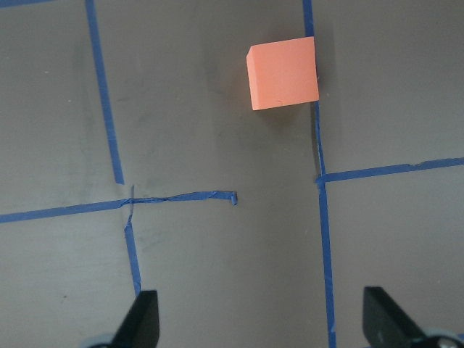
delta to the orange block (gripper frame) (centimeters; positive means right and up and forward)	[+3.5, +13.4, +18.3]
